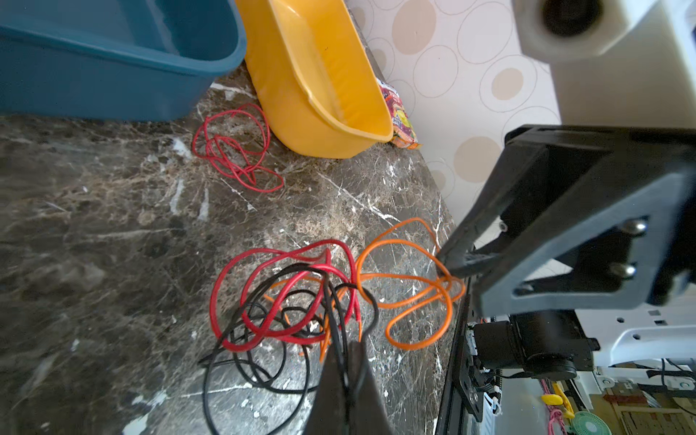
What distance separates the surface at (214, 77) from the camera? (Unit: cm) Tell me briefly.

The surface at (214, 77) appears at a camera distance of 14.2 cm.

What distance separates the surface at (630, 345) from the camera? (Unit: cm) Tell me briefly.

The surface at (630, 345) appears at a camera distance of 27.6 cm.

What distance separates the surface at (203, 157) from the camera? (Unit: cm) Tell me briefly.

The surface at (203, 157) appears at a camera distance of 17.7 cm.

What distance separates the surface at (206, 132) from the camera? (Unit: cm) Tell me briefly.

The surface at (206, 132) appears at a camera distance of 18.4 cm.

